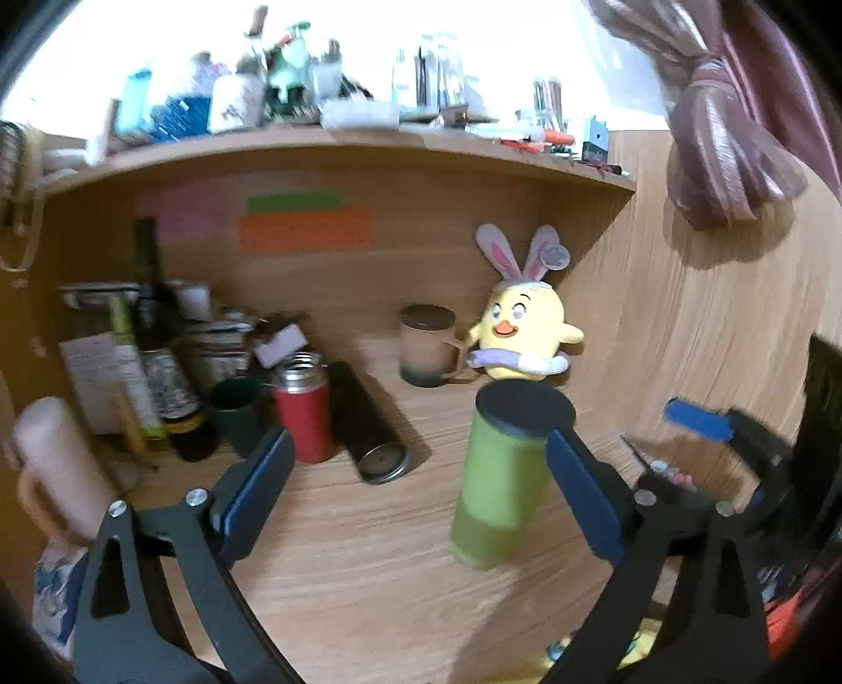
<question>how wide the brown mug at 431,350 is? A rough figure will do.</question>
<answer>10 centimeters.</answer>
<question>How far is the yellow plush chick at 524,317 from where the picture was taken? A rough figure will do.</question>
<answer>48 centimeters.</answer>
<question>What's the depth of the wine bottle at 156,319 in this frame? A rough figure will do.</question>
<answer>25 centimeters.</answer>
